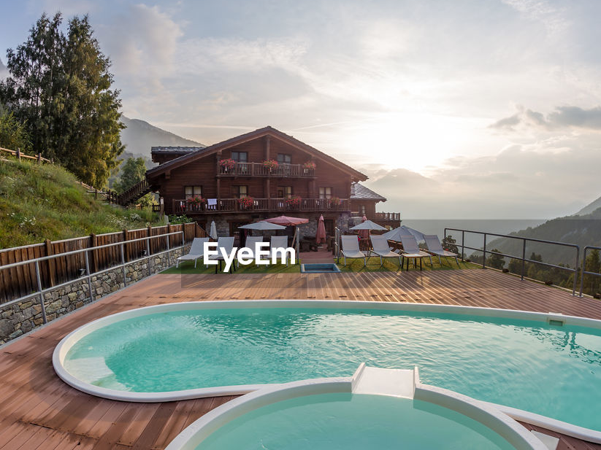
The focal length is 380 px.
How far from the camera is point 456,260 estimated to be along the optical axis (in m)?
13.9

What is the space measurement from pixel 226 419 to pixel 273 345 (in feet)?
10.0

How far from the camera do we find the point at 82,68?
94.0 feet

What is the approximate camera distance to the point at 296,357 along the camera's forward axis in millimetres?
5769

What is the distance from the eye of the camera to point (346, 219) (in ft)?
79.5

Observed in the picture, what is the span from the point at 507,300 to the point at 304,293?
4313mm

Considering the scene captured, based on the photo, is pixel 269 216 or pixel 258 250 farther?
pixel 269 216

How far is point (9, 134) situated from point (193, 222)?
16.1m

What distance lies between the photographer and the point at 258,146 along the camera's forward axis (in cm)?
2513

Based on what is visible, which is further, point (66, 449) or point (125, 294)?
point (125, 294)

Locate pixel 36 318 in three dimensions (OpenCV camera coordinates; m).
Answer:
(-5.93, 2.15, 8.75)

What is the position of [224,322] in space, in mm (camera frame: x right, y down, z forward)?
(-1453, 1907, 7299)

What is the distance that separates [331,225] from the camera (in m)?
23.9

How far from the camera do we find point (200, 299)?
26.7ft

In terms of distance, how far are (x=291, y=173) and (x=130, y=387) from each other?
20.9 m

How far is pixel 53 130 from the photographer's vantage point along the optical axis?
27.9 meters

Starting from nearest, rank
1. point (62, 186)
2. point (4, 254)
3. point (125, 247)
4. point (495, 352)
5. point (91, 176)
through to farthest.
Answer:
point (495, 352) < point (4, 254) < point (125, 247) < point (62, 186) < point (91, 176)

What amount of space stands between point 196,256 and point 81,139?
2093 cm

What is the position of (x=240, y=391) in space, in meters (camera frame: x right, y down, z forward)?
(-0.59, 1.66, 3.68)

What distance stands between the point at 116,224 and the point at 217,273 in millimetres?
7101

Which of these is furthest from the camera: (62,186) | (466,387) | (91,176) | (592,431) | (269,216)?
(91,176)

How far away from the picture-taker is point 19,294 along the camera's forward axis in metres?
8.08
